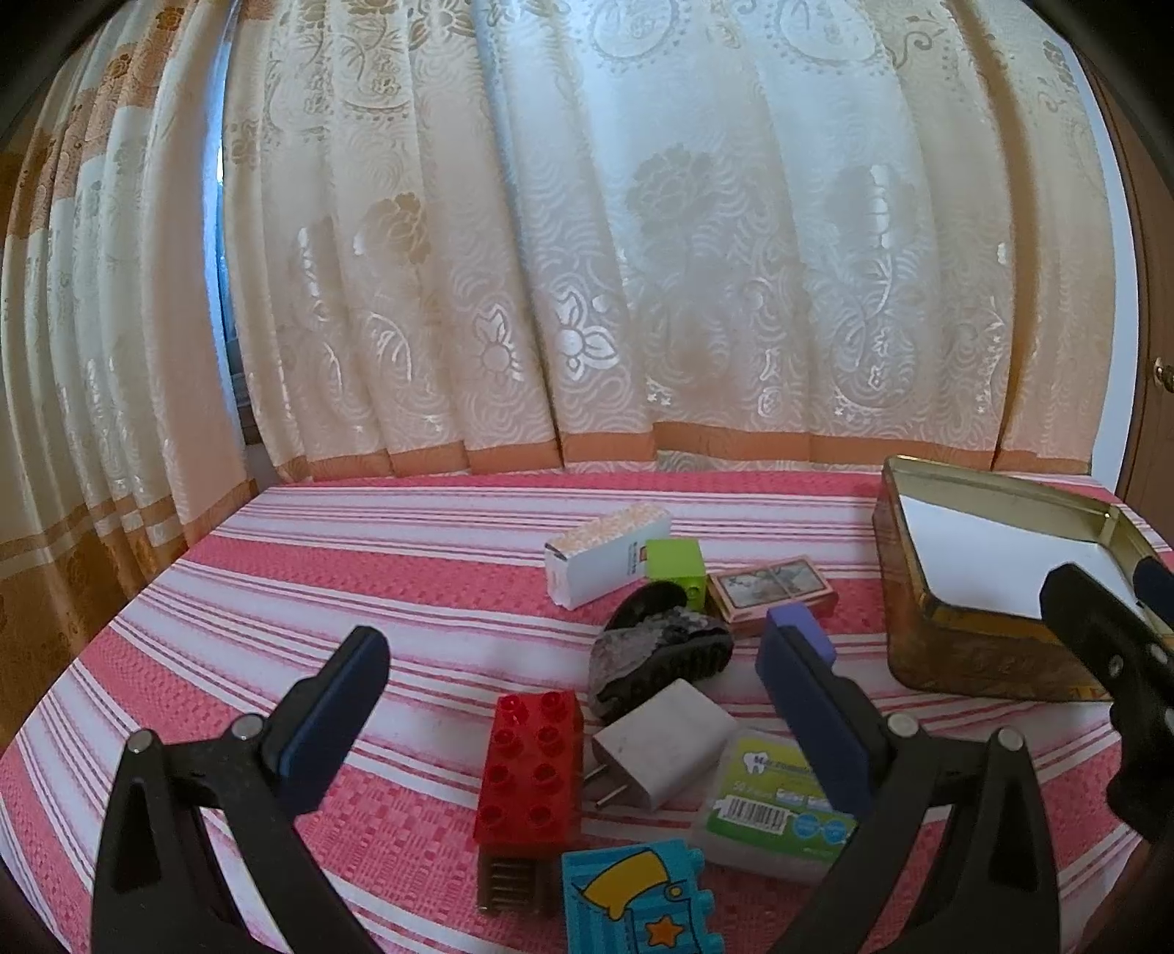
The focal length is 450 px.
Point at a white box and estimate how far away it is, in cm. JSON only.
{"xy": [596, 558], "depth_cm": 24.9}
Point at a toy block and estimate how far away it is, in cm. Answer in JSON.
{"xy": [532, 780], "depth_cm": 12.6}
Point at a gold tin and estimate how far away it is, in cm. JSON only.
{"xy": [943, 647], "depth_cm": 14.9}
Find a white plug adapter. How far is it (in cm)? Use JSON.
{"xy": [662, 746], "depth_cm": 15.0}
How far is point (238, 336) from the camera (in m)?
0.412
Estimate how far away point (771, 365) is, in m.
0.360
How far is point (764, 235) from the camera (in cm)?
29.6
